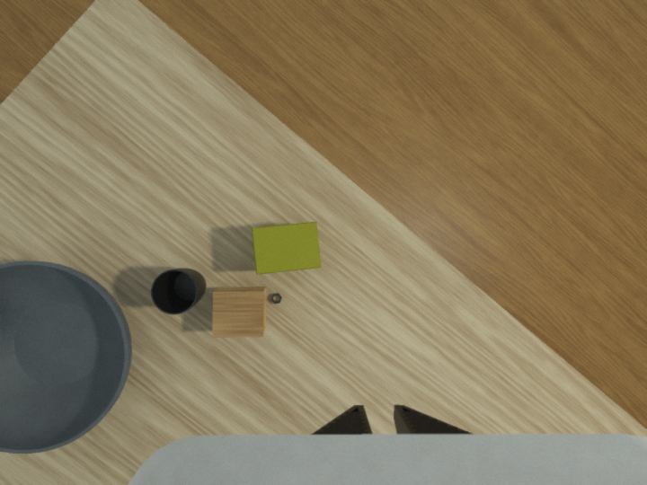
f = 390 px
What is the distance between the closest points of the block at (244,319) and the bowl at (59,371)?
9.2 cm.
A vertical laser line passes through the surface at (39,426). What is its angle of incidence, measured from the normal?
49°.
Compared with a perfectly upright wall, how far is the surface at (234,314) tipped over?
90°.
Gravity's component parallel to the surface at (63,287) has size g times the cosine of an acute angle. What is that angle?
57°.
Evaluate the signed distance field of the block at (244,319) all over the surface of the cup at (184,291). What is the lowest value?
1.3 cm.
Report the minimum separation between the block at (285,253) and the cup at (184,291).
6.6 cm.
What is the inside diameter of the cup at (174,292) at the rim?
4.7 cm.
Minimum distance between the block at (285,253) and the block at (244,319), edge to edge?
2.1 cm.
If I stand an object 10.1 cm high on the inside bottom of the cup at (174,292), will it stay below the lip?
No.
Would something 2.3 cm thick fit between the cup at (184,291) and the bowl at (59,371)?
Yes.
